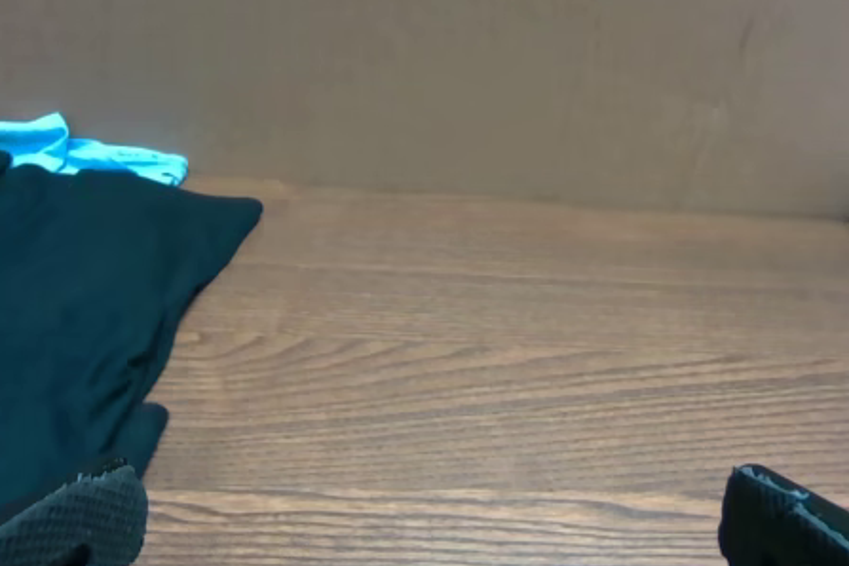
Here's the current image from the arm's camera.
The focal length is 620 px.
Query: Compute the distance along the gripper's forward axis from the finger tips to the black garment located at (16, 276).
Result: About 275 millimeters.
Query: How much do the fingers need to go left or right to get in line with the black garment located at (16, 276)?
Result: Left: 265 millimeters.
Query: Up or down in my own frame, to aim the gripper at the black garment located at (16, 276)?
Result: Down.
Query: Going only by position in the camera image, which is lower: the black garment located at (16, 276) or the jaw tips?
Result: The jaw tips.
